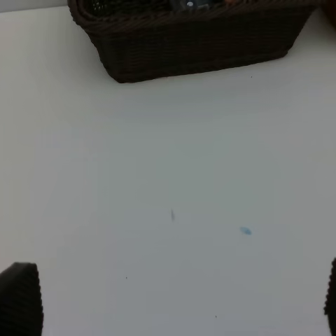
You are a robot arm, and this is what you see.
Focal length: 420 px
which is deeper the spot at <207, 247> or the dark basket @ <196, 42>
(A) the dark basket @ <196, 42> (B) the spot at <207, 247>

A

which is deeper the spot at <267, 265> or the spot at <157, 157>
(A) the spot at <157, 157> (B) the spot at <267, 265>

A

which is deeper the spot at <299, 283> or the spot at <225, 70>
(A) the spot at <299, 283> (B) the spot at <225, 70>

B

